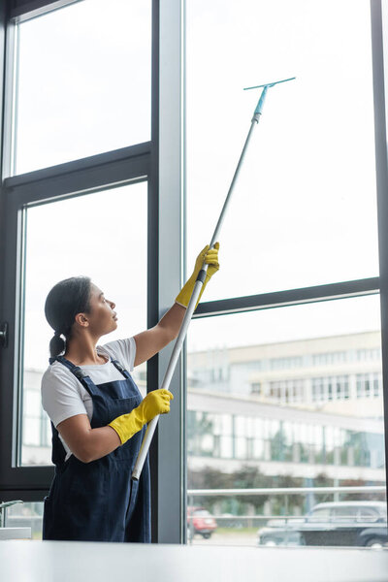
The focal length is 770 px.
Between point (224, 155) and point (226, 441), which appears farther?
point (226, 441)

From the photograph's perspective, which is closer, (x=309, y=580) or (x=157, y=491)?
(x=309, y=580)

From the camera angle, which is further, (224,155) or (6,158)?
(6,158)

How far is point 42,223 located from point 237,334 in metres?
0.84

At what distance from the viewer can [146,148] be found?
2.60 metres

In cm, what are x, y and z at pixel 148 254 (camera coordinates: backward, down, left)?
(-248, -12, 14)

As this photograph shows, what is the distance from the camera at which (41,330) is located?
9.12 feet

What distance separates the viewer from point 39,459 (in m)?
2.67

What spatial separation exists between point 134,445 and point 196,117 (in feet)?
3.65

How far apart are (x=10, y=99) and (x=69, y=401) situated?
148 cm

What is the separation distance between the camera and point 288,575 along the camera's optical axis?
453mm

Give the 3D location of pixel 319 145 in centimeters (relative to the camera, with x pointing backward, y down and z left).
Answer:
(-231, -43, -38)

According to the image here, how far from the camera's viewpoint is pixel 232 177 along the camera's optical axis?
8.15 ft

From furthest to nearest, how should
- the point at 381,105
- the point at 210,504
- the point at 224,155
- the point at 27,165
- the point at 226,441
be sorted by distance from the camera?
the point at 226,441
the point at 210,504
the point at 27,165
the point at 224,155
the point at 381,105

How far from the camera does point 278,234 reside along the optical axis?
2346mm

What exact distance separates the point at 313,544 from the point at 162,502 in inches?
19.1

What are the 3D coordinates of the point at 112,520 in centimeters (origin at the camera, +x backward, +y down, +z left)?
(-208, 62, 22)

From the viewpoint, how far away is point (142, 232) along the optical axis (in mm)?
2607

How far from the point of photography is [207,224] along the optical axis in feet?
8.16

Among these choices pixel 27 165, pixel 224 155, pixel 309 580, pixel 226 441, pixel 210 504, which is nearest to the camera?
pixel 309 580

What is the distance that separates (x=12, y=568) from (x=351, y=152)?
190 centimetres

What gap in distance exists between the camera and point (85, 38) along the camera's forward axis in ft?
9.53

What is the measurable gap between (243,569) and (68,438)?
5.35ft
